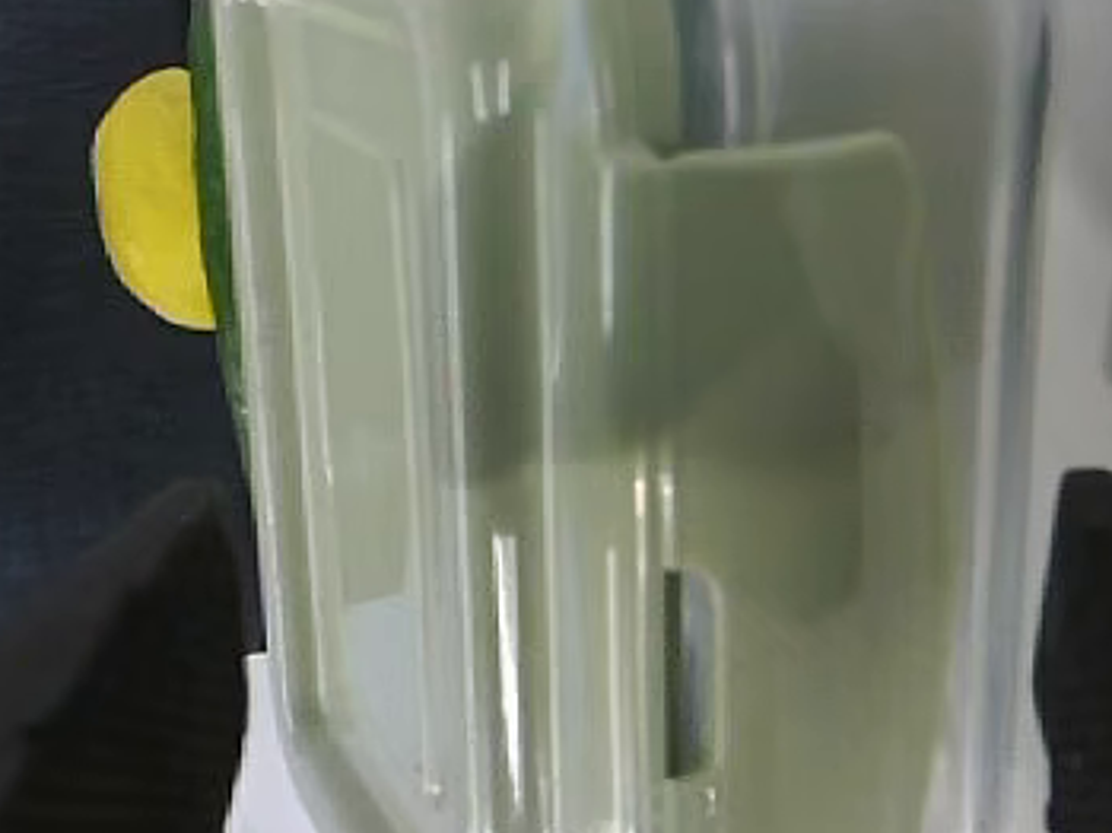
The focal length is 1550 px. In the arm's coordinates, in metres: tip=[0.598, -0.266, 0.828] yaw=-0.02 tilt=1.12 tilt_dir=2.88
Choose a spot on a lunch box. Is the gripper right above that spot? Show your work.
Lunch box: at (579, 440)
Where the gripper would land: (631, 583)
Error right in the picture ≈ 0.001 m
Error up in the picture ≈ 0.013 m
Picture right, in the arm's axes = (cos(yaw), sin(yaw)) = (cos(-0.02), sin(-0.02)) = (1.000, -0.020)
Picture up, in the arm's axes = (-sin(yaw), cos(yaw)) = (0.020, 1.000)
Move = error right · picture right + error up · picture up = 0.001 · (1.000, -0.020) + 0.013 · (0.020, 1.000) = (0.001, 0.013) m
New position = tip + move = (0.598, -0.266) + (0.001, 0.013) = (0.599, -0.253) m
Length of the move = √(0.001² + 0.013²) = 0.013 m
Lined up (within 0.02 m)? 0.013 < 0.02, so yes
